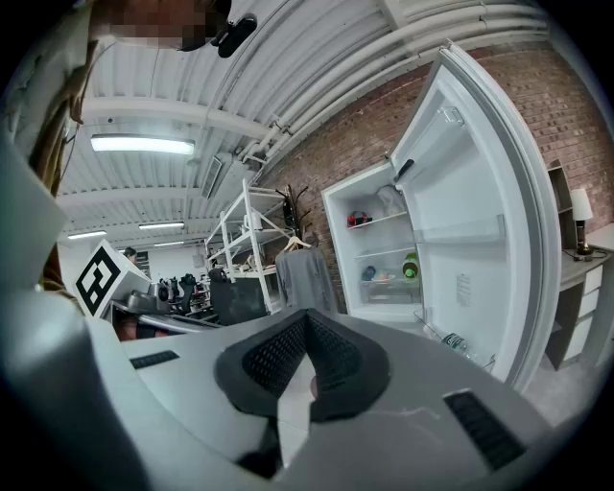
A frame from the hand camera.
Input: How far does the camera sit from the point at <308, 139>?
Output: Close to 163.7 centimetres.
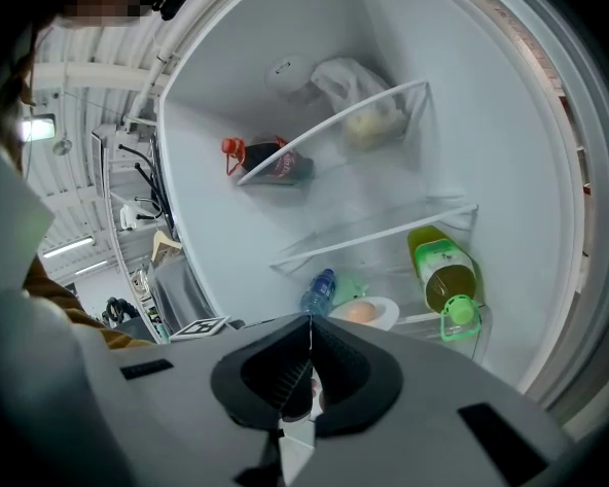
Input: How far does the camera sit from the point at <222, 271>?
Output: Close to 25.9 centimetres.
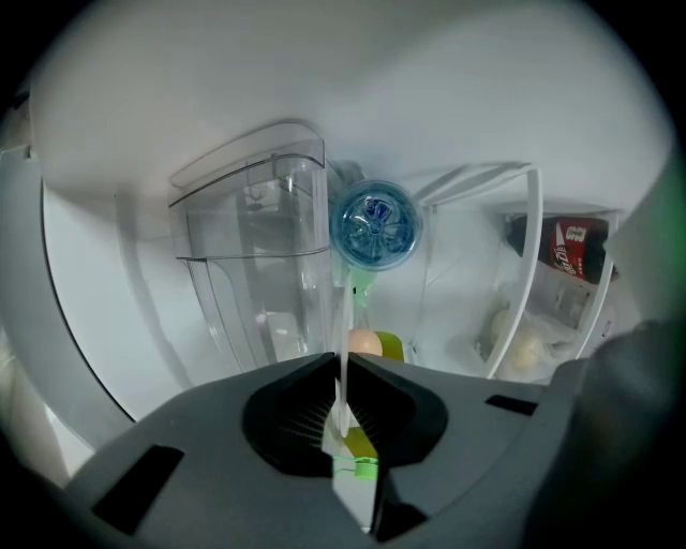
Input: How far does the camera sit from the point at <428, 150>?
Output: Close to 9.5 centimetres.
